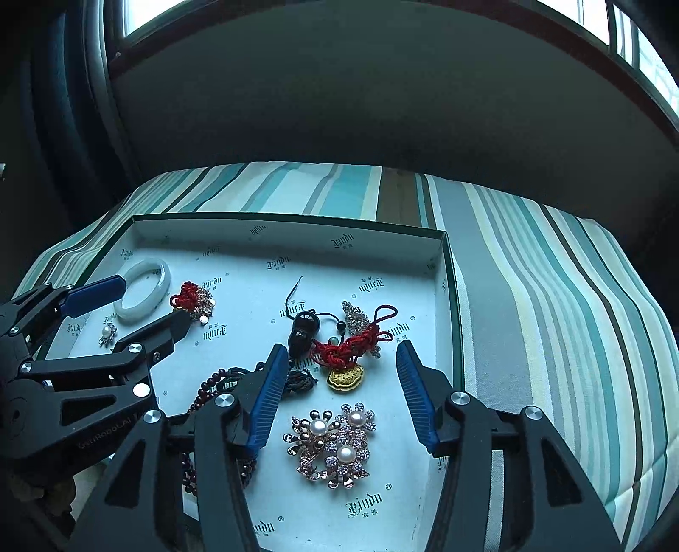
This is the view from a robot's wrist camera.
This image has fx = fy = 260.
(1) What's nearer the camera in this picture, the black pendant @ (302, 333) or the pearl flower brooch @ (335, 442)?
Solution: the pearl flower brooch
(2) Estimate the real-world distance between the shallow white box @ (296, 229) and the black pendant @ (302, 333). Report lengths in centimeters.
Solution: 8.9 centimeters
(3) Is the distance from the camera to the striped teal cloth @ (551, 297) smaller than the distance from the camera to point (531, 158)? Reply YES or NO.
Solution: YES
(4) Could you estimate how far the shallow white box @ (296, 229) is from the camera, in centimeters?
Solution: 20.0 centimeters
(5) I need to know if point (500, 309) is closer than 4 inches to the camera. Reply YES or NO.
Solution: NO
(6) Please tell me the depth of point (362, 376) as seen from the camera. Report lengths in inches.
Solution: 5.6 inches
